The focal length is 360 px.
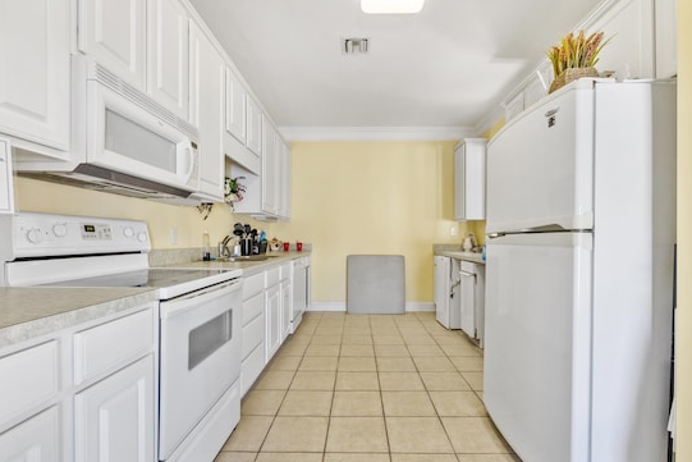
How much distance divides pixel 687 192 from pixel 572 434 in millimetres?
889

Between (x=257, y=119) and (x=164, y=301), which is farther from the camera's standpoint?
(x=257, y=119)

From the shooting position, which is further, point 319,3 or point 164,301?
point 319,3

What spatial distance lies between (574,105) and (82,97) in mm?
1684

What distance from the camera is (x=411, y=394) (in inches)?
92.4

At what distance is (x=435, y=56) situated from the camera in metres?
2.97

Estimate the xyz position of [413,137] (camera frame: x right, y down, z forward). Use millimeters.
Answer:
(931, -1270, 4885)

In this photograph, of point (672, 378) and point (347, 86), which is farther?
point (347, 86)

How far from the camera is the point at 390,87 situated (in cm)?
357

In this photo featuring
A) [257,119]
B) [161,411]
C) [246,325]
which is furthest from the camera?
[257,119]

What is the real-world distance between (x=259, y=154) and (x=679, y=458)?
317 centimetres

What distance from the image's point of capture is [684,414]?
3.37ft

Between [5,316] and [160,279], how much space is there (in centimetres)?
86

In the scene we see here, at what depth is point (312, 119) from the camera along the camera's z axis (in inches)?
181

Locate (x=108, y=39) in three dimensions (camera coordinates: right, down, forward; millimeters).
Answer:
(-839, -676, 1294)

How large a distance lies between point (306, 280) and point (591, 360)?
3484 millimetres

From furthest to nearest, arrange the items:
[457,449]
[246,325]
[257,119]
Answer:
1. [257,119]
2. [246,325]
3. [457,449]

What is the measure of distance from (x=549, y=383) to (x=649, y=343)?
369mm

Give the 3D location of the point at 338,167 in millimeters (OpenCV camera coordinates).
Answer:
(-101, -878, 4945)

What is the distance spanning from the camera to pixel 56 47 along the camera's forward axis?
3.69ft

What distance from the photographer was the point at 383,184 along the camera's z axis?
4926mm

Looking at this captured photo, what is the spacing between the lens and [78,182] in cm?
152

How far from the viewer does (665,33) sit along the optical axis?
1.51 m
